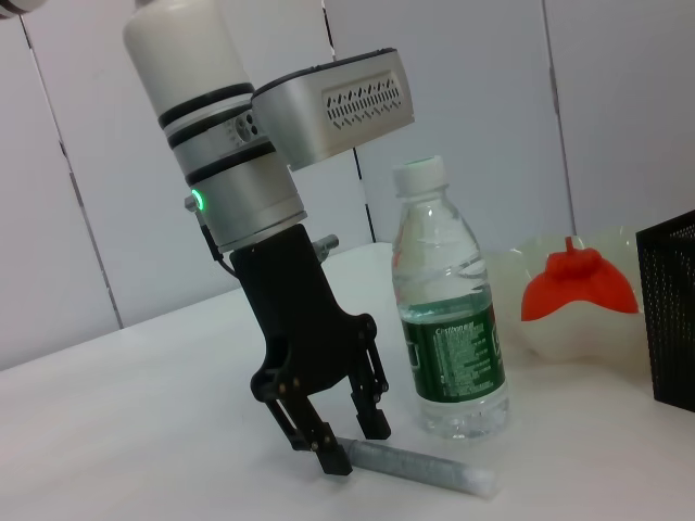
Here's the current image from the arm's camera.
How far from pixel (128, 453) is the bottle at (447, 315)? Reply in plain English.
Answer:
Just about 28.3cm.
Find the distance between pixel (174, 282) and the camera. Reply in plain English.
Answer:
I'd say 92.6cm.
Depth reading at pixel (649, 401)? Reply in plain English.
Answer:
About 42.6cm from the camera.
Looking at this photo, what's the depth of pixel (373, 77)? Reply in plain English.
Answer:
It's 33.1cm away.
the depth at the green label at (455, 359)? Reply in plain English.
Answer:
41.0cm.
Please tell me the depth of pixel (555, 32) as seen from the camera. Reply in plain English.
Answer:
Depth: 65.9cm.
